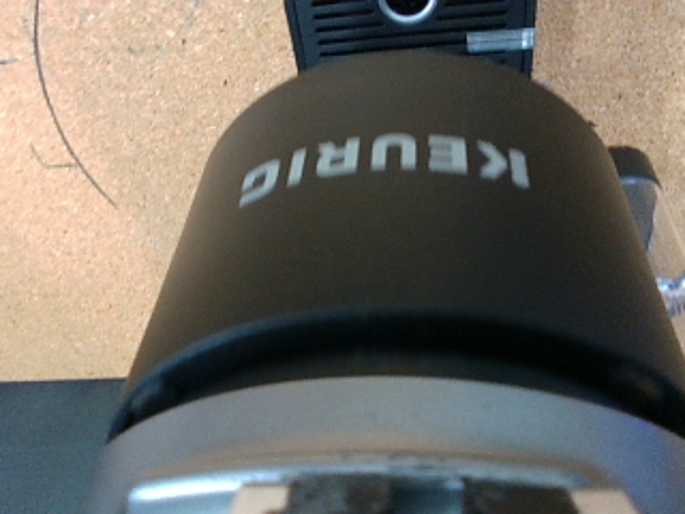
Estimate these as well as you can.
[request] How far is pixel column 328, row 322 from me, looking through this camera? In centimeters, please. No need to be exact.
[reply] roughly 10 cm
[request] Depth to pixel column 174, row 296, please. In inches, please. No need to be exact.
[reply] roughly 5 in
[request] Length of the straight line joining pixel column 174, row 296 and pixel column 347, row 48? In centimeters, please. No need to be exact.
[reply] roughly 23 cm
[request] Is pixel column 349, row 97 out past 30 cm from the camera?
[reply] no
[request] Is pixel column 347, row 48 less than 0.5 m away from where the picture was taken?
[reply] yes
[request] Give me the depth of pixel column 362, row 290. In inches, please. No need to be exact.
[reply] roughly 4 in
